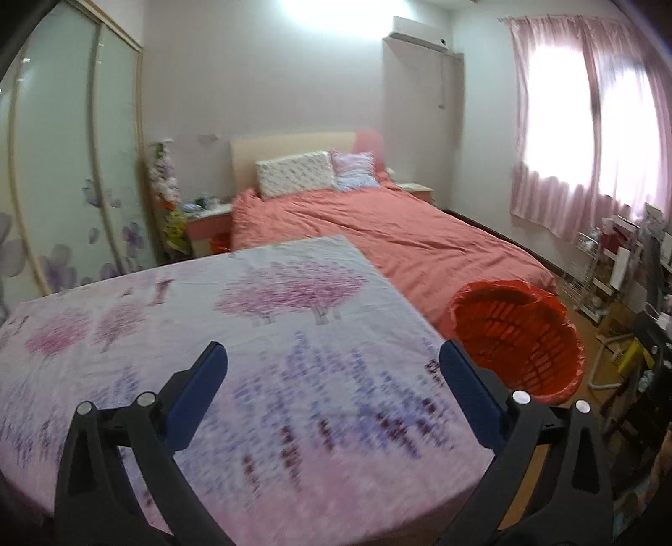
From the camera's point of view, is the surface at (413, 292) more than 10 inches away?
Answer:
yes
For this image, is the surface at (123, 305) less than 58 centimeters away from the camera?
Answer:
yes
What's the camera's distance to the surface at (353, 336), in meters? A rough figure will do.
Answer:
roughly 0.33 meters
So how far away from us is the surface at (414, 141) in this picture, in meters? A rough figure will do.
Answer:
roughly 2.50 meters
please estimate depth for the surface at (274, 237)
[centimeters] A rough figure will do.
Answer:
roughly 129 centimeters
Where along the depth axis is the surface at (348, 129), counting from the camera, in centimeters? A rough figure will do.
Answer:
roughly 223 centimeters
